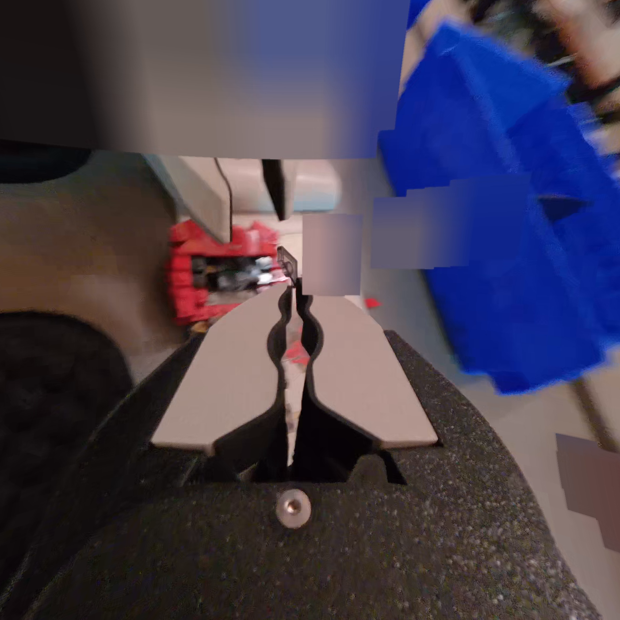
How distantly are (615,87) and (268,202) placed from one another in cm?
154.1

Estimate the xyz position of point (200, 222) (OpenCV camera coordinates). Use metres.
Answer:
(-0.046, -0.038, 0.122)

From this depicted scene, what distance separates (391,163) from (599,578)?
0.428 metres

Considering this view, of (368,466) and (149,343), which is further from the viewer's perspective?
(149,343)

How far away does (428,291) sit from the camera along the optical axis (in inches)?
11.36

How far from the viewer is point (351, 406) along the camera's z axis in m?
0.072

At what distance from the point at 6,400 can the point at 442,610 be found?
16.2cm

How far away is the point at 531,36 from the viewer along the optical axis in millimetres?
1360

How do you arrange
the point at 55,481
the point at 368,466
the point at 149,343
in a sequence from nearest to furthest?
the point at 368,466 < the point at 55,481 < the point at 149,343

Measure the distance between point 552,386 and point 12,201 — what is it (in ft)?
1.595

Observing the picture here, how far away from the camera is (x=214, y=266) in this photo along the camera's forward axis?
165 mm

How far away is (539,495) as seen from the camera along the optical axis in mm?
275

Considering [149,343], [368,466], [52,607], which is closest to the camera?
[52,607]

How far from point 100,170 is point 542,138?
452 mm

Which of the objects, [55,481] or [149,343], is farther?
[149,343]

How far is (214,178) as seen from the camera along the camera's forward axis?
11.3cm

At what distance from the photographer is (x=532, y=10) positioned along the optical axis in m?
1.360

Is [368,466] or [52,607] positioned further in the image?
[368,466]

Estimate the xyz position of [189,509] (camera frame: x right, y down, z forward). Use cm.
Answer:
(-2.0, 3.4, 5.0)

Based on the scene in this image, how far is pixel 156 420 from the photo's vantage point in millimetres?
67

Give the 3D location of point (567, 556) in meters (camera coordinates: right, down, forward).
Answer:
(0.223, 0.213, 0.268)

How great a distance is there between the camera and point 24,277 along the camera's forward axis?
0.146m

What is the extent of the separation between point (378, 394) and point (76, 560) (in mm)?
63
